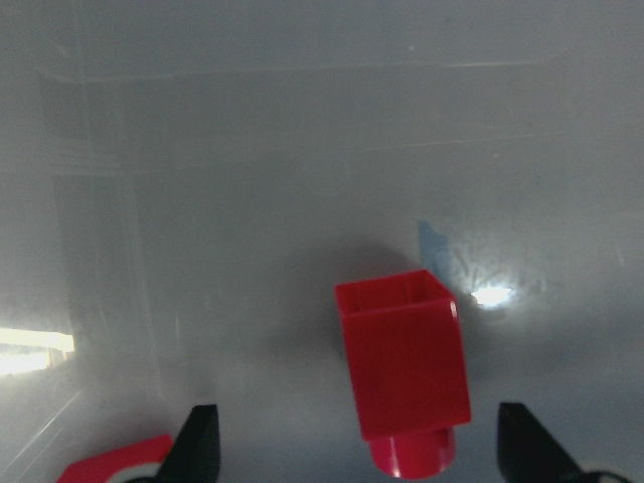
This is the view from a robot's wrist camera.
Q: What is the depth value of the spot at pixel (494, 60)?
A: 15.0 centimeters.
Q: distance camera the spot at pixel (87, 399)
A: 16.0 centimeters.
Q: What distance is the spot at pixel (308, 251) from the camera at?
A: 15.6 centimeters.
Q: what is distance of the spot at pixel (484, 298) to the camera
A: 16.2 centimeters.
Q: What's the depth of the spot at pixel (185, 154) in this frame?
A: 14.9 centimeters.
Q: Estimate the camera's range to the spot at pixel (137, 409).
A: 16.2 centimeters.
Q: What's the depth to the spot at pixel (529, 405)?
A: 17.0 centimeters.
